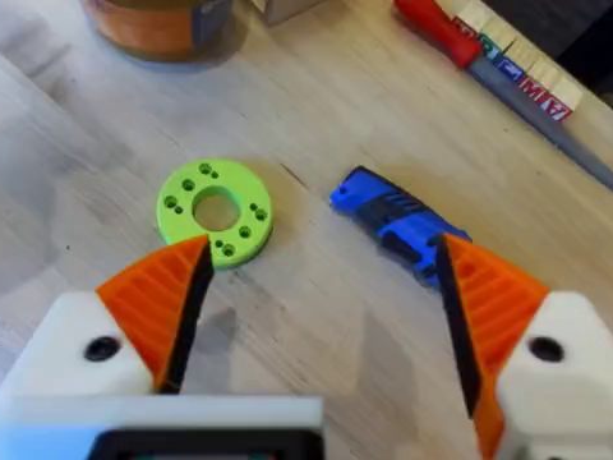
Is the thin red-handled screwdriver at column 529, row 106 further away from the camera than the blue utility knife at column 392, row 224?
Yes.
